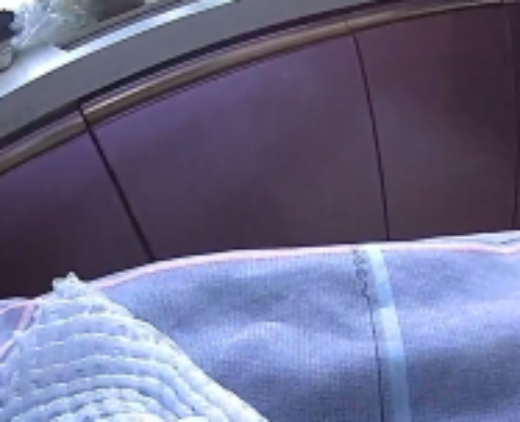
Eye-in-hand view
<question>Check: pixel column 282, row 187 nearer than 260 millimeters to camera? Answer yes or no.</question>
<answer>No.</answer>
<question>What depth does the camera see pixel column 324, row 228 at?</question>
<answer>653 millimeters.</answer>
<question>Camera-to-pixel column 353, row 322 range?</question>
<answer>167 millimeters.</answer>
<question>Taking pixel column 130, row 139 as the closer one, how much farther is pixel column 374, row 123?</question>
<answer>131 millimeters.</answer>
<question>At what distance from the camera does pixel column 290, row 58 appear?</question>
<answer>541 millimeters.</answer>
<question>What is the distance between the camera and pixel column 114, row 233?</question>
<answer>524 millimeters.</answer>
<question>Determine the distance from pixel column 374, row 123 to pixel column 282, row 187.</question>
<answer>161 millimeters.</answer>
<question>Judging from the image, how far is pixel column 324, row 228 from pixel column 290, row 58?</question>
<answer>235 millimeters.</answer>
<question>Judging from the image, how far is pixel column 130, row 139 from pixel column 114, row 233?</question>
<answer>113 millimeters.</answer>
